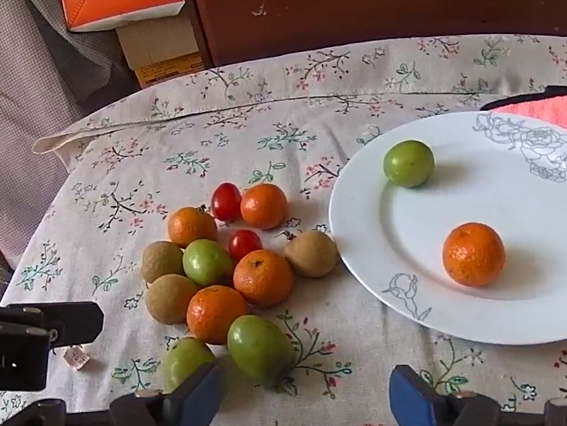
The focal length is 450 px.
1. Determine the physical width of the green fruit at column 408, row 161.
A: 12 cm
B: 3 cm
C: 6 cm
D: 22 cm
B: 3 cm
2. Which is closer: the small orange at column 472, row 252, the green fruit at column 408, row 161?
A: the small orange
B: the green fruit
A: the small orange
